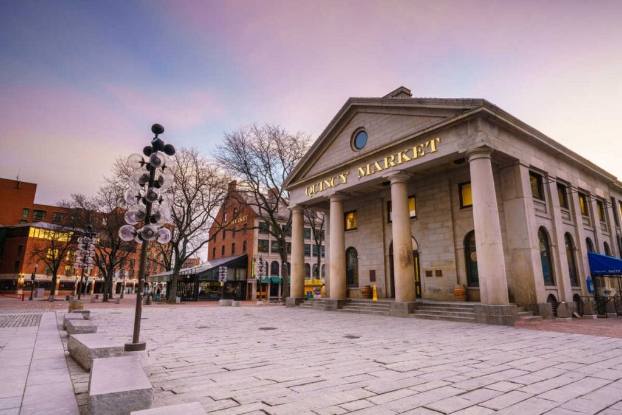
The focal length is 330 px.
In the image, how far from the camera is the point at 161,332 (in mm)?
10359

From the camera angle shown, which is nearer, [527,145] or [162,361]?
[162,361]

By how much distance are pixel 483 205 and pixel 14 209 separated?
81766mm

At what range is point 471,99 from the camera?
1408 centimetres

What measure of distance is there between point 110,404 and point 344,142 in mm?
19803

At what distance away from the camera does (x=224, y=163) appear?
27938mm

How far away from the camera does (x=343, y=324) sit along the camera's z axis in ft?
40.3

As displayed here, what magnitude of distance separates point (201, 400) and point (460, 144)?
1396 centimetres

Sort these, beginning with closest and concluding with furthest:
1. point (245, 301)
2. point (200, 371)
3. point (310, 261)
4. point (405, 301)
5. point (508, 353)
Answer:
point (200, 371), point (508, 353), point (405, 301), point (245, 301), point (310, 261)

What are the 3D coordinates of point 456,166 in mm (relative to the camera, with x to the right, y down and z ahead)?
(7776, -2208, 17844)

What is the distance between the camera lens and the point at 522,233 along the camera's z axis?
14.8 metres

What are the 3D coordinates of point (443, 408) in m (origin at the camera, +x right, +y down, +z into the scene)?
(1.47, 2.22, 3.69)

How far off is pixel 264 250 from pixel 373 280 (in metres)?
30.2

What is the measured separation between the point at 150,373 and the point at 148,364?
0.60 feet

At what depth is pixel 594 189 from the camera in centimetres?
2130

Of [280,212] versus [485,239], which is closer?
[485,239]

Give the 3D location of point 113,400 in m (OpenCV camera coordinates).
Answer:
(-1.83, 1.79, 3.10)

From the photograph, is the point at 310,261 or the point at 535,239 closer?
the point at 535,239

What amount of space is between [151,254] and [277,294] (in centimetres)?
2436

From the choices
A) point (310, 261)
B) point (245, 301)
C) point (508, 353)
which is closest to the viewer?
point (508, 353)

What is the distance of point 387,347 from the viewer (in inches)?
293

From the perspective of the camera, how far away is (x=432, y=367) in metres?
5.61

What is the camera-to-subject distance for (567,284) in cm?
1605
